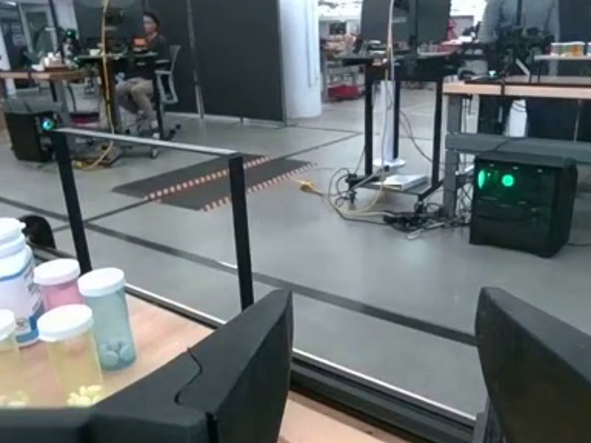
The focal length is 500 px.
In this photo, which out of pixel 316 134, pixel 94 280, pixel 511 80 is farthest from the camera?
pixel 316 134

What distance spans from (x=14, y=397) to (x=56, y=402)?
22mm

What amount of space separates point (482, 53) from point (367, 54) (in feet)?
2.17

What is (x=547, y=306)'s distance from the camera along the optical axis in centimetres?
199.2

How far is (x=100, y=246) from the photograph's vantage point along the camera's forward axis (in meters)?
2.96

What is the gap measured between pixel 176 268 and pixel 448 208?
5.402ft

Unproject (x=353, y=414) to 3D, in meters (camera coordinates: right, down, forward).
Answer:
(0.039, 0.130, 0.335)

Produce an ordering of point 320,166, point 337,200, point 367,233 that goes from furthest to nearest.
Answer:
point 320,166, point 337,200, point 367,233

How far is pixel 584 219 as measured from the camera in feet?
9.46

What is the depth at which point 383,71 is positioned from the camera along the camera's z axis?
3033 mm

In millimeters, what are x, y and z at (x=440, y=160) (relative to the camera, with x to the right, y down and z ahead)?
(1025, -427, 3461)

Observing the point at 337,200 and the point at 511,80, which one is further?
the point at 337,200

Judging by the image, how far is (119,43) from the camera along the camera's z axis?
15.722 ft

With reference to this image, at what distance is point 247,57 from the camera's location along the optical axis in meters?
5.52

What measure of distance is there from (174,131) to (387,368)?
14.464 ft

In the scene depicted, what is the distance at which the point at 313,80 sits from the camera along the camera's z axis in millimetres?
5533

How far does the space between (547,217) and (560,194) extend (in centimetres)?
13.5

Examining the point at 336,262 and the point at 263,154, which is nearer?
the point at 336,262

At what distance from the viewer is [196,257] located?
2.74 m

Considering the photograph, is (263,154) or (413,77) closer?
(413,77)

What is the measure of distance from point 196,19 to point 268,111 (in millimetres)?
1244

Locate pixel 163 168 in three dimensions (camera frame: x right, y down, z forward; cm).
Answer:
(-115.4, -47.0, 458.2)

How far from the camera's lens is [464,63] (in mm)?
2828
